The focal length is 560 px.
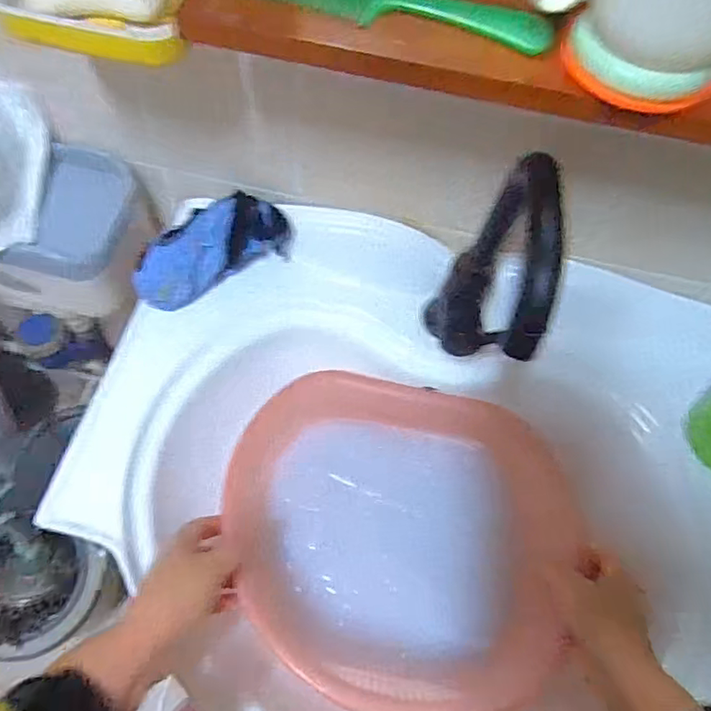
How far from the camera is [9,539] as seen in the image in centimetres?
91.9

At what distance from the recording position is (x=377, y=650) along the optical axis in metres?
0.535

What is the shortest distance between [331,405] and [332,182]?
0.235 meters

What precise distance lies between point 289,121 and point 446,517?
41.9 centimetres

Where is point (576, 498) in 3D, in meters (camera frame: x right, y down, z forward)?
(0.209, 0.135, 0.545)

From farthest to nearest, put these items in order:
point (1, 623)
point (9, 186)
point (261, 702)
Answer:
point (1, 623) > point (9, 186) > point (261, 702)

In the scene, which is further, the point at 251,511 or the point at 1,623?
the point at 1,623

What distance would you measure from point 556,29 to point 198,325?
0.420 m

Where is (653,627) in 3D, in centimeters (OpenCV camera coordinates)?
(25.7, 23.4, 50.4)

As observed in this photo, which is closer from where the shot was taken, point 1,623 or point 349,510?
point 349,510

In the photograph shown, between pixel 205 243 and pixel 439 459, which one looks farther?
pixel 439 459

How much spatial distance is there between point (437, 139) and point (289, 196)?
0.519 feet

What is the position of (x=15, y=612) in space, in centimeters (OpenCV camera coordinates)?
(-56.2, 42.4, 90.9)

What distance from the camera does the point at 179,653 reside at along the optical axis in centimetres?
37.3

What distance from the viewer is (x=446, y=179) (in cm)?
57.5

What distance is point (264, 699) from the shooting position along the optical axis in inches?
18.15

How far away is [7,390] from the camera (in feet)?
3.187

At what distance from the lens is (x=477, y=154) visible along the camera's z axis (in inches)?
22.03

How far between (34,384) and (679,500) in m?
1.021

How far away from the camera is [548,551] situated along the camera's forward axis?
54.4 cm

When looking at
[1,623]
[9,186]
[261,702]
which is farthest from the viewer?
[1,623]

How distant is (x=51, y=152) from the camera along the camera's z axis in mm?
561

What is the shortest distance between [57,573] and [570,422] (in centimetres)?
86.8
